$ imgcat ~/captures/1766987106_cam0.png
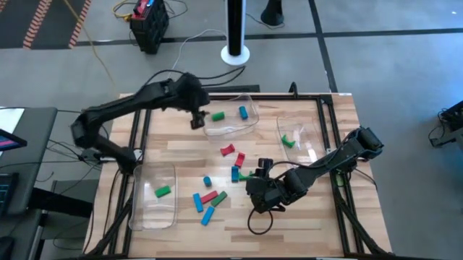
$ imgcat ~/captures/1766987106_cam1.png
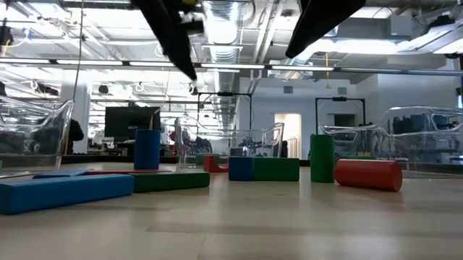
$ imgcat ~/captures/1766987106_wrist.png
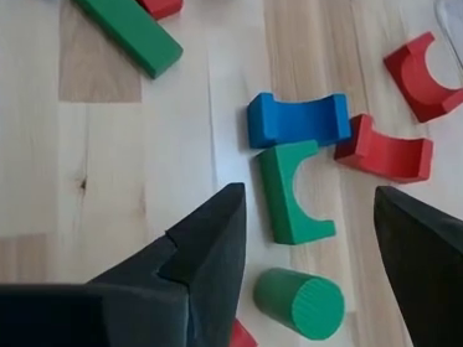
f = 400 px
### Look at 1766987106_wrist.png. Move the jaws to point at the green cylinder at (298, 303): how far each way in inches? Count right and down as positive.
(-0.1, +3.6)

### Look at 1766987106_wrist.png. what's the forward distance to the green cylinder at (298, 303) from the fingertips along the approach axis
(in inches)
2.2

